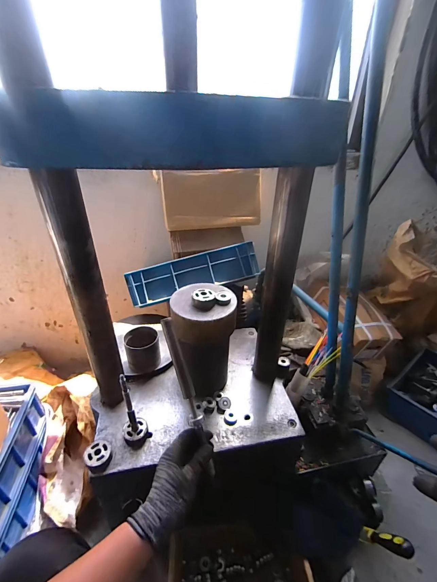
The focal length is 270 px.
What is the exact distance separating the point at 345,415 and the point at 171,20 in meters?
0.86

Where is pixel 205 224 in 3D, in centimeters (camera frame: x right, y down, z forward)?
(-4.3, -21.2, 86.1)

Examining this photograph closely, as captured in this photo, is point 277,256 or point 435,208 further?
point 435,208

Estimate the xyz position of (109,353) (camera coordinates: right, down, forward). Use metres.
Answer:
(-0.236, 0.135, 0.583)

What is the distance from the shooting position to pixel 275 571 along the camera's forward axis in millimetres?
685

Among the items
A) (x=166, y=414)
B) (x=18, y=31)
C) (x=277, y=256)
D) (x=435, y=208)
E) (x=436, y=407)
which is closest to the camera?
(x=18, y=31)

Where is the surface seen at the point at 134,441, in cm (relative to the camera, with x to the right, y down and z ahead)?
(-17.7, 31.7, 56.7)

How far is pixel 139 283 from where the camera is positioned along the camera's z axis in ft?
2.77

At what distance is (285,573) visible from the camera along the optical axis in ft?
2.20

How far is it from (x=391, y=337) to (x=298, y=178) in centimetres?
85.6

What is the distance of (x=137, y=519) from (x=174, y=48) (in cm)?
64.7

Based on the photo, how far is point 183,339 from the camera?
0.58 metres

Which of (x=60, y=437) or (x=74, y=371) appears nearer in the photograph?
(x=60, y=437)

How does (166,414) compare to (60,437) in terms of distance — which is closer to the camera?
(166,414)

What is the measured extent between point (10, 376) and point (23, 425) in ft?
1.00

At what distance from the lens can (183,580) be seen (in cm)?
65.4

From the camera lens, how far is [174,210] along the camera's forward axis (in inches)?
32.25

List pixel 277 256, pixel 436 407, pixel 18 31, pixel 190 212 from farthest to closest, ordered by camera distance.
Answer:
pixel 436 407
pixel 190 212
pixel 277 256
pixel 18 31

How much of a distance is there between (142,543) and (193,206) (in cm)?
76.3

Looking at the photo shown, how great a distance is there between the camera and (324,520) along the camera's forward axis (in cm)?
68.1

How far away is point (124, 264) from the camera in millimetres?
1104

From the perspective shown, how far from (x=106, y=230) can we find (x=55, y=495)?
34.55 inches

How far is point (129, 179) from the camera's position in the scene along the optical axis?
3.045 feet
